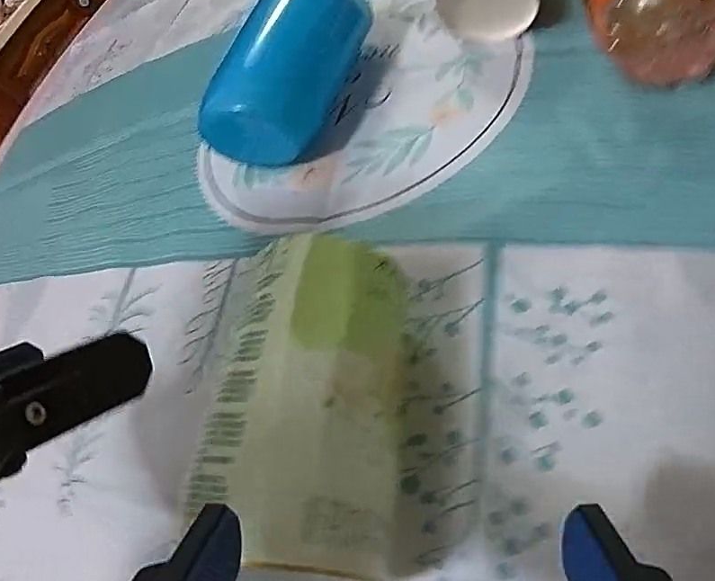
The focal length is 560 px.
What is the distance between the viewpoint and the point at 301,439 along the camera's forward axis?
0.466ft

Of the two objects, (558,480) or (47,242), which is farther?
(47,242)

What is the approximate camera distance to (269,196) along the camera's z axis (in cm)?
28.1

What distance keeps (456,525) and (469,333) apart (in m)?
0.069

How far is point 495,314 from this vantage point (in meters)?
0.197

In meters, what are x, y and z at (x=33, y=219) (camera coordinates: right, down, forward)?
(-0.281, -0.070, 0.418)

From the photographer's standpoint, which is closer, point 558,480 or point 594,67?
point 558,480

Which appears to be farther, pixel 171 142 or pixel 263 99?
pixel 171 142

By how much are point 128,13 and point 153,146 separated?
370 mm

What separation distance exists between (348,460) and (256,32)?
221mm

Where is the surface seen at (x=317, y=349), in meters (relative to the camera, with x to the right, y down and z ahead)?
(-0.012, 0.017, 0.159)

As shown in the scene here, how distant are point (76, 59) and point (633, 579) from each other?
753 mm

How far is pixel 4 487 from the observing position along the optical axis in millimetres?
280

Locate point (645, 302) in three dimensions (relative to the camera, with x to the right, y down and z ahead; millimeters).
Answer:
(100, 2, 174)

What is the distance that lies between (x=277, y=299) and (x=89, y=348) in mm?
62

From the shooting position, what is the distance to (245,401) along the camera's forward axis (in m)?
0.151

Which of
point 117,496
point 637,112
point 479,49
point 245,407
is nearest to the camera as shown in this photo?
point 245,407

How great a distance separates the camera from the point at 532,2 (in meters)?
0.242

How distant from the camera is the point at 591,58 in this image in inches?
9.39

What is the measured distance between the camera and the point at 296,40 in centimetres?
25.5

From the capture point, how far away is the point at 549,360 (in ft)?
0.589

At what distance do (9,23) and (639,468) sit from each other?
167.8 cm

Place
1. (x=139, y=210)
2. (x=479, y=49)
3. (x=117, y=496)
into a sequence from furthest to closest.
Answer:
1. (x=139, y=210)
2. (x=479, y=49)
3. (x=117, y=496)
